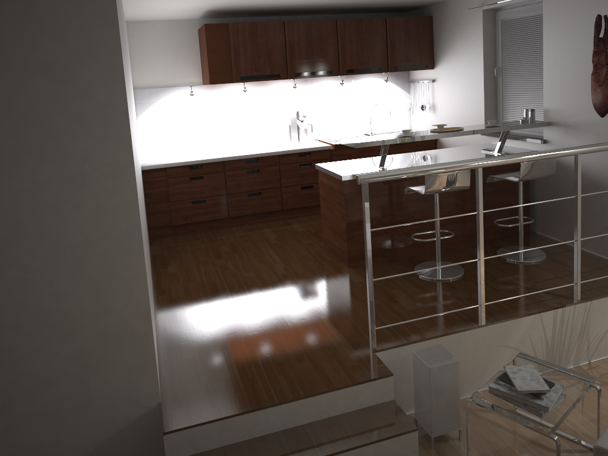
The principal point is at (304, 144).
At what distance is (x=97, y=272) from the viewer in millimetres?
2521

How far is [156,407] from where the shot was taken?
2682 millimetres

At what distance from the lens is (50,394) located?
252cm

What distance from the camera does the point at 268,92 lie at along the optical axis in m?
6.36

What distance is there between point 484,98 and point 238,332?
3550 millimetres

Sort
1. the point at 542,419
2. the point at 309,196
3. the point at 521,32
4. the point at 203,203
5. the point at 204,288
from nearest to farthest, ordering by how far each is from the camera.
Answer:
the point at 542,419 → the point at 204,288 → the point at 521,32 → the point at 203,203 → the point at 309,196

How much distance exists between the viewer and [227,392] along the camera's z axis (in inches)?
108

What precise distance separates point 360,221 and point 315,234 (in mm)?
1066

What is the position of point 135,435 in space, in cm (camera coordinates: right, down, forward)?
(-86, 149, 266)

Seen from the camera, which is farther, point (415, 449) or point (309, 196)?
point (309, 196)

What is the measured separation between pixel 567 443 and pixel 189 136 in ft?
15.2

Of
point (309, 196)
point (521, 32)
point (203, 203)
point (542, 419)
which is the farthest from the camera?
point (309, 196)

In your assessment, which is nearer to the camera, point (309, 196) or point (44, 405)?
point (44, 405)

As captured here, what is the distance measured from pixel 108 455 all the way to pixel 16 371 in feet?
2.12

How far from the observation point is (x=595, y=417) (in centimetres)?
302

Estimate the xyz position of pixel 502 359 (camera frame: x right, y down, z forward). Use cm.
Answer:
(127, 138, 333)

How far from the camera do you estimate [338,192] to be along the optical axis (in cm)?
441

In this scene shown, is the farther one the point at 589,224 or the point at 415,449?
the point at 589,224

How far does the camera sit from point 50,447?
2.54 metres

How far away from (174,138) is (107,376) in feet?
12.3

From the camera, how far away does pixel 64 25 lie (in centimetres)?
236

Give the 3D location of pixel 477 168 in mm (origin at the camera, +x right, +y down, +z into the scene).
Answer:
(1045, 142, 3139)

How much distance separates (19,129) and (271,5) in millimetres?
3409
